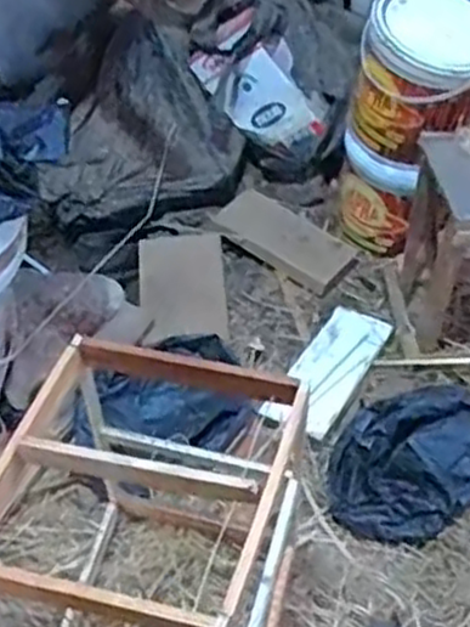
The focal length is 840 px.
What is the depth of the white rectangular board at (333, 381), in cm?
115.2
